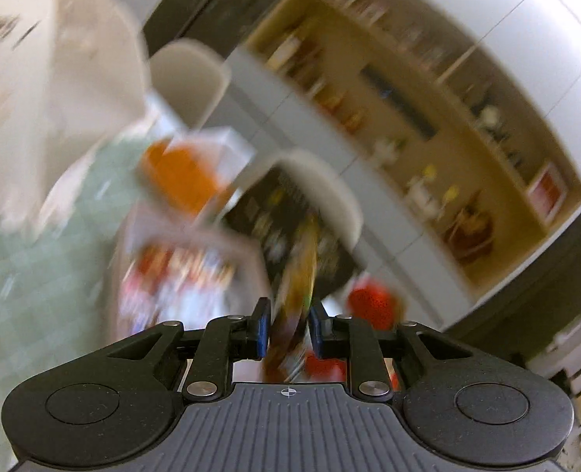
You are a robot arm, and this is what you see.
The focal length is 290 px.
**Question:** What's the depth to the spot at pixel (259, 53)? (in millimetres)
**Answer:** Estimated at 1312 mm.

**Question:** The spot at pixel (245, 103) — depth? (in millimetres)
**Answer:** Roughly 1305 mm from the viewpoint.

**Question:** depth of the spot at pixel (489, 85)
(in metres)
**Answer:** Close to 0.994 m.

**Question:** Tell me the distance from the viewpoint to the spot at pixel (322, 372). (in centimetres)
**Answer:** It's 41.4 cm away.

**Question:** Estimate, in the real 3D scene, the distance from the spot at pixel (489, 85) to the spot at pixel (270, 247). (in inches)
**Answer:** Estimated: 51.4 in.

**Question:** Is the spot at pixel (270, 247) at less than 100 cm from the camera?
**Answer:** Yes

